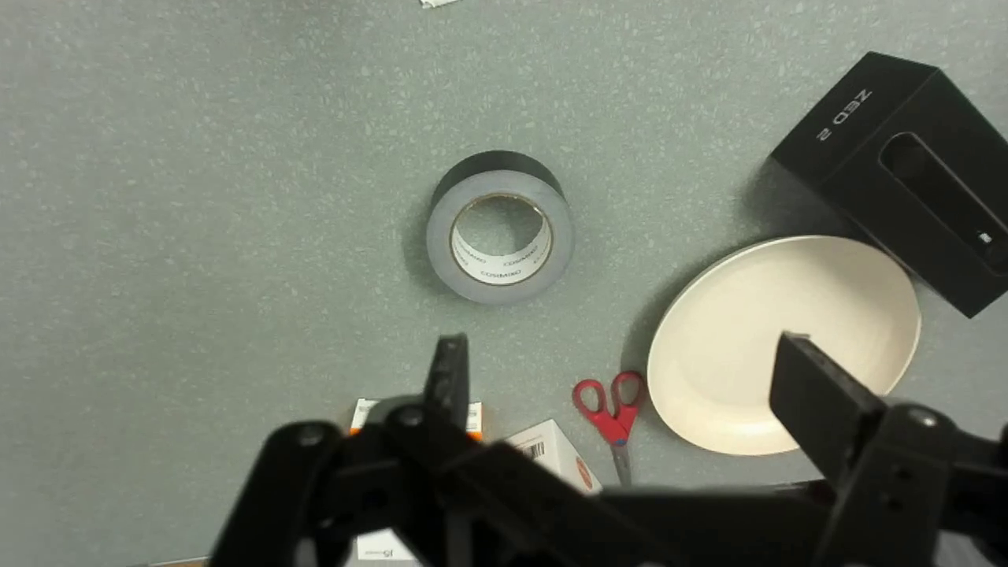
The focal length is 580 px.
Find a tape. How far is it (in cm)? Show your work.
Position in the image: (494, 280)
Edge pixels: (481, 153), (514, 301)
Span in pixels = √((514 - 481)² + (301 - 153)²) = 152 px
Real span ≈ 12.5 cm
Distance from the camera = focal length × real span / span in pixels = 580 × 12.5 / 152 = 47.7 cm
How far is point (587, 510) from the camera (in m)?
0.083
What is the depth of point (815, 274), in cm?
52.8
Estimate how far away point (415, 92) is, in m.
0.447
